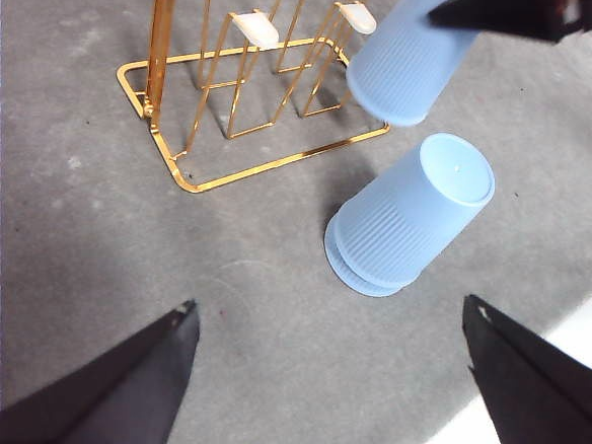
The blue cup located at <390, 230> sits 0.194 m from the gripper's fingertips.
